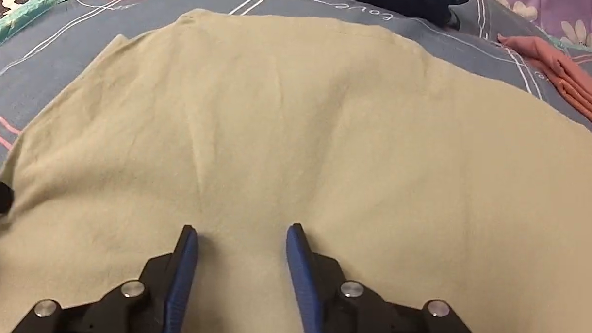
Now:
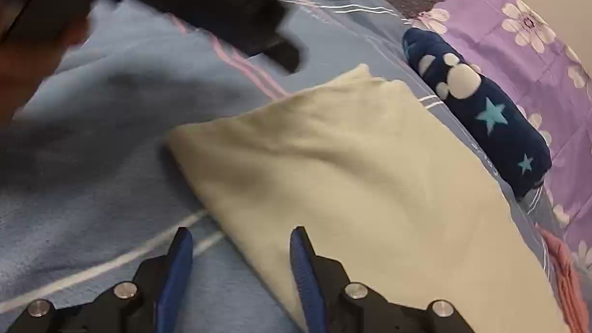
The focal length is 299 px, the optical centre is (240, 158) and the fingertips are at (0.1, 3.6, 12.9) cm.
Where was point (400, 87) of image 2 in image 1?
[196, 15]
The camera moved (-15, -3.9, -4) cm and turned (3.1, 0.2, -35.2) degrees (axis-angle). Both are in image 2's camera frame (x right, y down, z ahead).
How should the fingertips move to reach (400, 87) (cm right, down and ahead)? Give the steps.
Match in image 1: (196, 15)
Lens distortion: too large to triangulate
Estimated depth ≈ 28.4 cm
Right of the camera ≈ 17.3 cm
Down from the camera ≈ -7.7 cm
Offset = (right, down, depth) - fingertips = (17.3, -7.7, 28.4) - (0.1, 3.6, 12.9) = (17.2, -11.3, 15.5) cm
If I closed now, would that point be between the fingertips? no
